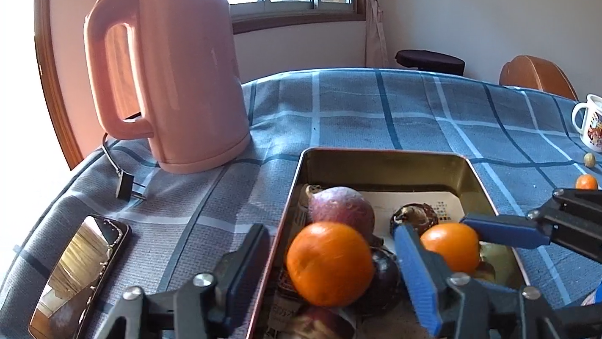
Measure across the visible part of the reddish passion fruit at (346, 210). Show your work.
Actual span ≈ 4.5 cm
Edges: (310, 197), (374, 221)
Span in the image = √((374 - 310)² + (221 - 197)²) = 68 px
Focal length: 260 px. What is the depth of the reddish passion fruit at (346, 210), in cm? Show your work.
Depth = focal length · actual span / span in the image = 260 · 4.5 / 68 = 17.2 cm
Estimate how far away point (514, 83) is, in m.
1.40
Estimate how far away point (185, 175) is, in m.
0.27
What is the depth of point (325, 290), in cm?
11.2
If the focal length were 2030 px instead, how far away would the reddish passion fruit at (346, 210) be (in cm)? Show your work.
Depth = focal length · actual span / span in the image = 2030 · 4.5 / 68 = 134.3 cm
